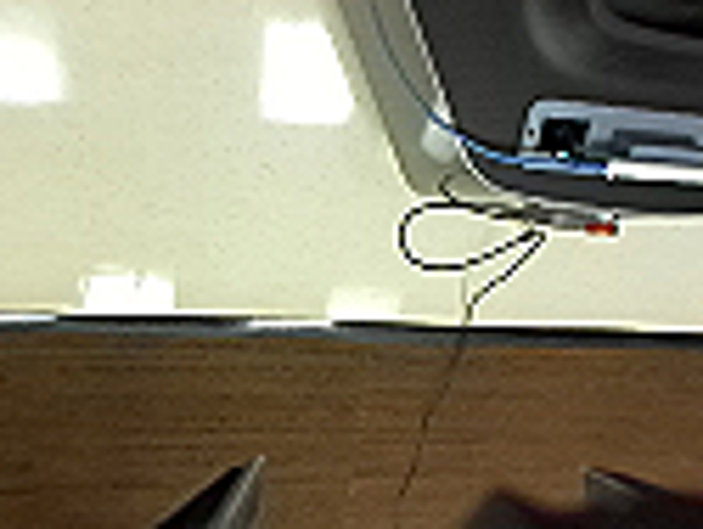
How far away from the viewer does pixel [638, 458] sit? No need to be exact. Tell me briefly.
Pixel [638, 458] sits 113 centimeters from the camera.

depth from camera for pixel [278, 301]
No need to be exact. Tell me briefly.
The camera sees pixel [278, 301] at a depth of 88 centimeters.

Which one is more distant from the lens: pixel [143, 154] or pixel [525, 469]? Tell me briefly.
In this photo, of pixel [143, 154] and pixel [525, 469], the more distant one is pixel [525, 469].

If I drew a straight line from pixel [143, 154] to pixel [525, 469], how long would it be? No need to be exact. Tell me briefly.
Pixel [143, 154] and pixel [525, 469] sit about 95 centimeters from each other.

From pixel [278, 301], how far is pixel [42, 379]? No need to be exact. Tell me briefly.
Pixel [42, 379] lies at a distance from pixel [278, 301] of about 42 centimeters.

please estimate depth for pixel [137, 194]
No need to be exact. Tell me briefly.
The z-distance from the camera to pixel [137, 194] is 75 centimeters.

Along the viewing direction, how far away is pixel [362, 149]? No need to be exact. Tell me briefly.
The depth of pixel [362, 149] is 76 centimeters.

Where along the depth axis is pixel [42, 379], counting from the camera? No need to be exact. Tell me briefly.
The camera sees pixel [42, 379] at a depth of 84 centimeters.

